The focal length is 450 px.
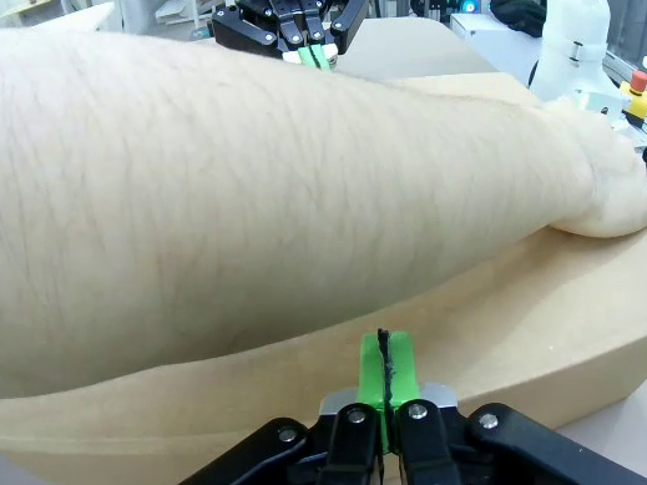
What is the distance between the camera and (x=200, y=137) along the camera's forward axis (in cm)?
8.9

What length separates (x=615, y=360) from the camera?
0.174 m

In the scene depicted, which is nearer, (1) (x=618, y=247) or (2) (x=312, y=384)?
(2) (x=312, y=384)

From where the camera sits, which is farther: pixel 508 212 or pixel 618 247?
pixel 618 247

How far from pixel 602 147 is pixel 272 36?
228 millimetres

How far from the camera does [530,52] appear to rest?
5.870ft

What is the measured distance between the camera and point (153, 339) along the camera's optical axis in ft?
0.312

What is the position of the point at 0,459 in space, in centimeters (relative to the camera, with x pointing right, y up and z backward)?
(-22.6, -15.2, -22.9)

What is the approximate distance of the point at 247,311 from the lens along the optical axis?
4.12 inches

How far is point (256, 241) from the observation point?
0.097 meters

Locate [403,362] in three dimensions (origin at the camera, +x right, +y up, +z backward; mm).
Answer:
(23, -35, -126)

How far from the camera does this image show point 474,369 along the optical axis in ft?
0.541

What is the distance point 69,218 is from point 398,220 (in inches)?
3.06

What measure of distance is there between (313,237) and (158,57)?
55 mm

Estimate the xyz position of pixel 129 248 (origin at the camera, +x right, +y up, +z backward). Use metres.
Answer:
(-0.038, -0.001, -0.082)

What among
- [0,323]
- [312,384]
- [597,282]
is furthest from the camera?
[597,282]

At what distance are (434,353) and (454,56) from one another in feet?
1.827

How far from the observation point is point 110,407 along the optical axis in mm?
158

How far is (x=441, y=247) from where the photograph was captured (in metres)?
0.127

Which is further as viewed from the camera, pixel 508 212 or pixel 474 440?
pixel 508 212

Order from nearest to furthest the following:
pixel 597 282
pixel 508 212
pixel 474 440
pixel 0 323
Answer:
pixel 0 323, pixel 474 440, pixel 508 212, pixel 597 282

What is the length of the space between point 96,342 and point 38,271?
2.1 cm

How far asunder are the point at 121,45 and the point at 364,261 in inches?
3.12
